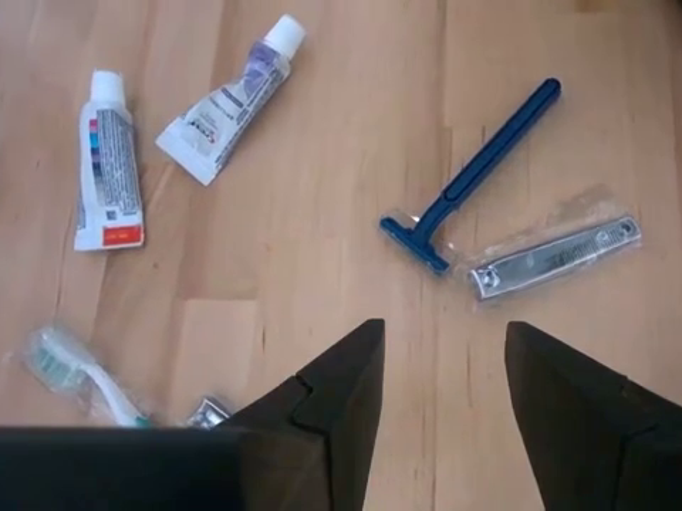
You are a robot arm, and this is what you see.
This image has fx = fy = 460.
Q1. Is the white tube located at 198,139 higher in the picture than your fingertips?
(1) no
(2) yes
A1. 2

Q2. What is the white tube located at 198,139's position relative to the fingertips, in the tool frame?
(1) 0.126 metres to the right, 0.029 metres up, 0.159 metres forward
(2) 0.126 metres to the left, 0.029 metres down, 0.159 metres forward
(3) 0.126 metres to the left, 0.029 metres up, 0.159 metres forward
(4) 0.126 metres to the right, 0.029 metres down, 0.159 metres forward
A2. 3

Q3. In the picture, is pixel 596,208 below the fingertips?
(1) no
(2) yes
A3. 1

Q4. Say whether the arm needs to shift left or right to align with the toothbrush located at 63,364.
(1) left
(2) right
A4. 1

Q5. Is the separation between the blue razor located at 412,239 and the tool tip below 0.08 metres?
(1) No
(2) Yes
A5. 1

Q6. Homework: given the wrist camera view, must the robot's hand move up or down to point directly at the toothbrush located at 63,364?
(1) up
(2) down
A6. 2

